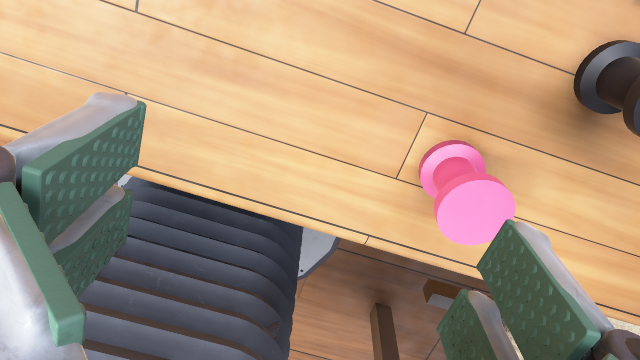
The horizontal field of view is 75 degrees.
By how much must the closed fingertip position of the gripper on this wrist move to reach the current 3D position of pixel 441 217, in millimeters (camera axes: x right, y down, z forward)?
(112, 17, 238)

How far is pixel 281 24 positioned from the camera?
39.0 cm

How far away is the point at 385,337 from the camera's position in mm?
1379

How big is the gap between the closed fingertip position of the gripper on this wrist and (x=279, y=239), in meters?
0.493

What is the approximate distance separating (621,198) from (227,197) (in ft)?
1.442

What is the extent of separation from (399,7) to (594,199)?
0.305 meters

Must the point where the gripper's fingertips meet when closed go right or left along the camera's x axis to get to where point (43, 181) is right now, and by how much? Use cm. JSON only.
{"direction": "left", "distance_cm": 4.9}

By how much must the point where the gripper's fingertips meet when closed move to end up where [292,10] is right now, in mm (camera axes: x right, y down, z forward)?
(-22, -172, 249)

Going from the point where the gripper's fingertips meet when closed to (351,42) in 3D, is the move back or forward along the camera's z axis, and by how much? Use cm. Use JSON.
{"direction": "forward", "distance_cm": 26.1}

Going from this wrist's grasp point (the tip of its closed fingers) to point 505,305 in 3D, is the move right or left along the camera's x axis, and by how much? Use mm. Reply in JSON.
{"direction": "right", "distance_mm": 56}

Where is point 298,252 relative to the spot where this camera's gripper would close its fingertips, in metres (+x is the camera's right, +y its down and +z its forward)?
(-0.032, 0.103, 0.550)

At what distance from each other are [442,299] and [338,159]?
0.828 meters

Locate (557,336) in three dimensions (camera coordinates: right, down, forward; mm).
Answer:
(56, 37, 98)

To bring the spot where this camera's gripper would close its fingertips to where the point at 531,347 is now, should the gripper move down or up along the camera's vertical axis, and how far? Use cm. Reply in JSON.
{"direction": "down", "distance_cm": 2.6}

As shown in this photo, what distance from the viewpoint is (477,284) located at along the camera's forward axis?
146.4cm

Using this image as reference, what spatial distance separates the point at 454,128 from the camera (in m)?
0.431

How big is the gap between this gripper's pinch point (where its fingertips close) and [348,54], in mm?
300

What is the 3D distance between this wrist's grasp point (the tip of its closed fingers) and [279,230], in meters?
0.496

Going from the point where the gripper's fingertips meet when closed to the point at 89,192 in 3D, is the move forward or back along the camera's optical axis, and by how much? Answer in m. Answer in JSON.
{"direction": "back", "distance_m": 0.036}

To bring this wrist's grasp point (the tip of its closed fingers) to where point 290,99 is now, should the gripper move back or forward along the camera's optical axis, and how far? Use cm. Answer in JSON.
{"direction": "forward", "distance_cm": 28.7}
